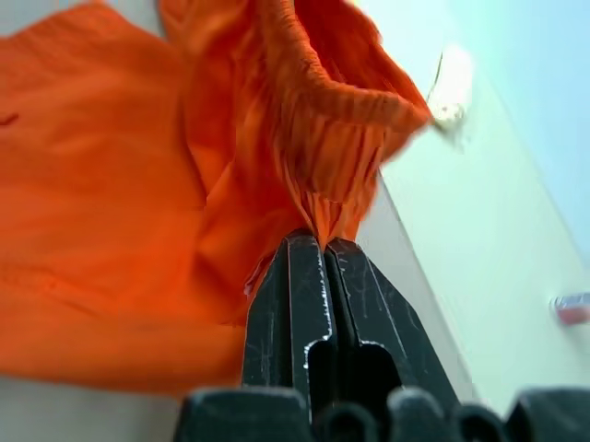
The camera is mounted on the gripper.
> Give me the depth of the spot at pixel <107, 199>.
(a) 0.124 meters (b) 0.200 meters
b
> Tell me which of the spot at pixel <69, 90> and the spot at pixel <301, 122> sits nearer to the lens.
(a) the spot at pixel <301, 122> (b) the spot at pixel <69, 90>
a
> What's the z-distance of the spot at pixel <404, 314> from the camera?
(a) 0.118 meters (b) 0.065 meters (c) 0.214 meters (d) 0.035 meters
b
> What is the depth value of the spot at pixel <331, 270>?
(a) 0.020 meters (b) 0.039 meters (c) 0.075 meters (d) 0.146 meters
c
